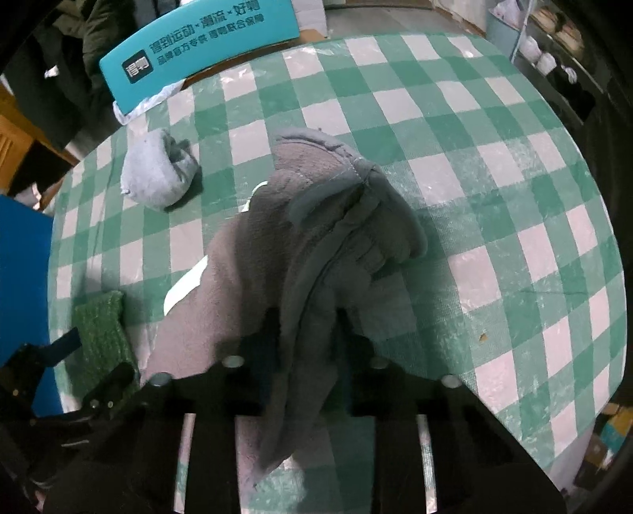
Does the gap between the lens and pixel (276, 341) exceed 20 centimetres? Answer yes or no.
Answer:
no
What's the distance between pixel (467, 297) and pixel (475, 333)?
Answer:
2.2 centimetres
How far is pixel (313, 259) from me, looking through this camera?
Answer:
10.8 centimetres
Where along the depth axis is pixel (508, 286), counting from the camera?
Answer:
11.2 centimetres
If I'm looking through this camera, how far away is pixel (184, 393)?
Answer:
6.4 centimetres
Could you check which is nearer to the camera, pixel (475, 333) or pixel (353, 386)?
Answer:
pixel (353, 386)
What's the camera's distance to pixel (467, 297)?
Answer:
11.8 centimetres
